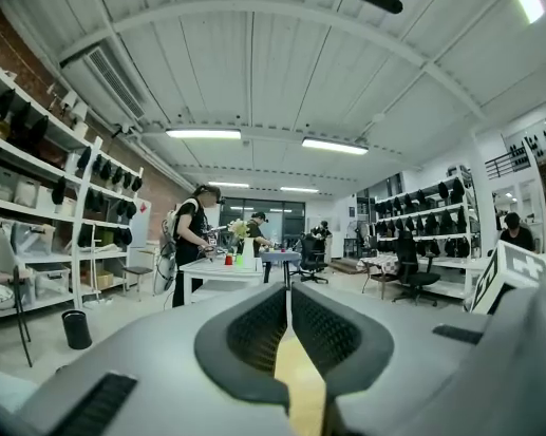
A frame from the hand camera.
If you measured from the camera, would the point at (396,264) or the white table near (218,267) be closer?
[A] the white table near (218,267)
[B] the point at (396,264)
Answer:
[A] the white table near (218,267)
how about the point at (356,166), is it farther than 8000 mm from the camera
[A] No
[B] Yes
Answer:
[A] No
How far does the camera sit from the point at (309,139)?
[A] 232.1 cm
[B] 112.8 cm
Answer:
[A] 232.1 cm
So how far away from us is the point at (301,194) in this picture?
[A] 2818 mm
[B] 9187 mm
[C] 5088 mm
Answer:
[C] 5088 mm
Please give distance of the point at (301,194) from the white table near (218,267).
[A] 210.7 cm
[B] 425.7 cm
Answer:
[B] 425.7 cm
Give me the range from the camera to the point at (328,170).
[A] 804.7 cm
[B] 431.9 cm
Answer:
[B] 431.9 cm
